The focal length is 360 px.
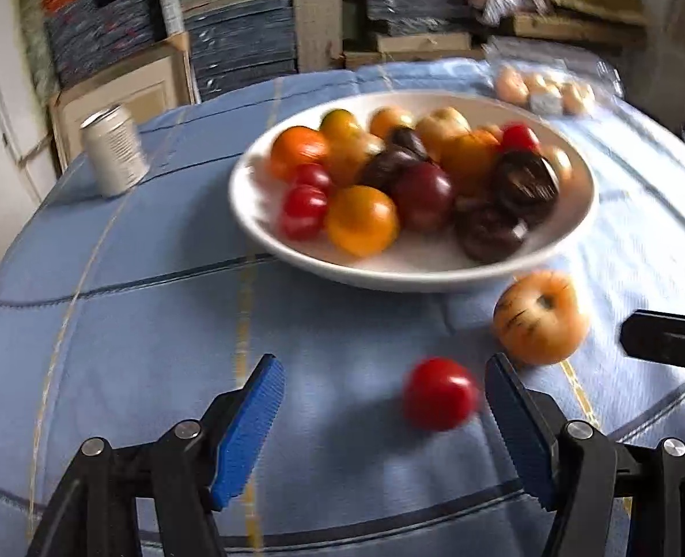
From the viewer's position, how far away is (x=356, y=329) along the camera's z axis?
0.180 meters

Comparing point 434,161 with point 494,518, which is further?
point 434,161

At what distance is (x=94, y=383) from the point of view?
0.173 m

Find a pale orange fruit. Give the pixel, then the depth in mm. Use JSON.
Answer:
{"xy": [541, 316], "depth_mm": 133}

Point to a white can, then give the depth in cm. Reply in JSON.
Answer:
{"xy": [113, 151], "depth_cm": 29.3}

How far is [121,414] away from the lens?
6.26 inches

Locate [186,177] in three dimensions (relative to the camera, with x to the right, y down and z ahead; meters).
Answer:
(-0.159, -0.098, 0.323)

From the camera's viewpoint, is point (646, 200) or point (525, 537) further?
point (646, 200)

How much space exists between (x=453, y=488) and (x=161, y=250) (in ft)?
0.811

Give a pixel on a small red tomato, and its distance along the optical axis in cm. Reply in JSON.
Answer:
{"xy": [440, 394], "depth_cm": 12.6}

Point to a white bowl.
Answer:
(269, 232)

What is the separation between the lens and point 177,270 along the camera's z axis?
22.9cm

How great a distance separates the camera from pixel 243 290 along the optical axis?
0.208 m

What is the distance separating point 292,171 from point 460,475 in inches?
8.18

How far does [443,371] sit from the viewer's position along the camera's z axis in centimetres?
13.0

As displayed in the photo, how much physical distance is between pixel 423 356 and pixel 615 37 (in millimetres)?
1621

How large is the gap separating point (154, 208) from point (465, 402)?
300 millimetres

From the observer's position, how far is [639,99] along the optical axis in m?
1.039

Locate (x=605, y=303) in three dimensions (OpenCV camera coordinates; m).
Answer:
(0.152, 0.016, 0.165)

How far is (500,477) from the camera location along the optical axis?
11.9 centimetres

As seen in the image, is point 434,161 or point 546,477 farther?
point 434,161
